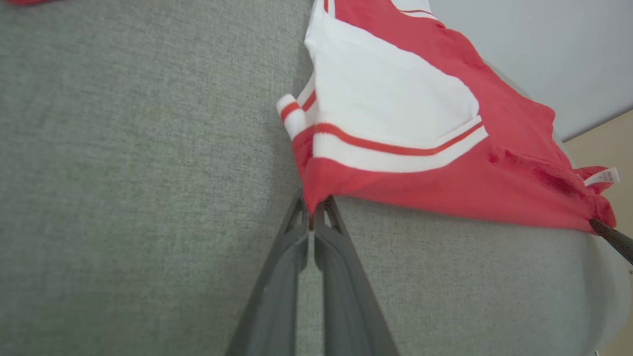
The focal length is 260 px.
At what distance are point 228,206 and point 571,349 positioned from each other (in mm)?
295

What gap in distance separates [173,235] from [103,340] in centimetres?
3.3

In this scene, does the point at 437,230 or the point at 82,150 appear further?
the point at 437,230

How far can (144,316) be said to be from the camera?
2.90 inches

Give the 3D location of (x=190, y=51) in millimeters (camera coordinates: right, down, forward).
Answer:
(-54, -55, 105)

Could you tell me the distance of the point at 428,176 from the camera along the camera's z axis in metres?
0.153

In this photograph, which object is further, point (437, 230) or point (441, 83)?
point (441, 83)

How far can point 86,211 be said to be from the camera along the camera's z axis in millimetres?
73

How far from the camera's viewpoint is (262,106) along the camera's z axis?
0.115m

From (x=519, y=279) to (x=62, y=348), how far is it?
0.249 meters

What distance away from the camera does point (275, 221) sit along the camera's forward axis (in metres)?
0.103

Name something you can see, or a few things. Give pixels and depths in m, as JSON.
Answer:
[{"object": "garment", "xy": [419, 107], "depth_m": 0.173}]

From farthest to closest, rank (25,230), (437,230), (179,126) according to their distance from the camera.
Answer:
1. (437,230)
2. (179,126)
3. (25,230)

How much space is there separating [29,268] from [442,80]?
0.801 feet

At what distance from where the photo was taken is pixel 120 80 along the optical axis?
0.287 feet

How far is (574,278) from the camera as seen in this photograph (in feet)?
0.820

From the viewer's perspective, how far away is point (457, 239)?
6.34 inches

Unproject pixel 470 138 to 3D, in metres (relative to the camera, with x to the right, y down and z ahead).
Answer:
(0.114, -0.029, 0.193)
